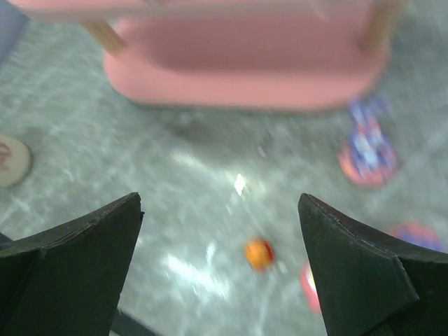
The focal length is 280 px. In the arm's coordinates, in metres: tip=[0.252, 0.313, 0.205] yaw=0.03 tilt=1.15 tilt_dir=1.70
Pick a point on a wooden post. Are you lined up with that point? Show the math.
Wooden post: at (101, 31)
Spot straight below the gripper: (265, 223)
Error right in the picture ≈ -0.211 m
Error up in the picture ≈ 0.264 m
Picture right, in the arm's axes = (cos(yaw), sin(yaw)) = (cos(0.03), sin(0.03)) = (1.000, 0.030)
Picture up, in the arm's axes = (-sin(yaw), cos(yaw)) = (-0.030, 1.000)
Move = error right · picture right + error up · picture up = -0.211 · (1.000, 0.030) + 0.264 · (-0.030, 1.000) = (-0.219, 0.258) m
New position = tip + move = (0.252, 0.313) + (-0.219, 0.258) = (0.033, 0.571) m
Distance to move = √((-0.219)² + 0.258²) = 0.338 m
Lined up (within 0.02 m)? 0.338 ≥ 0.02, so no
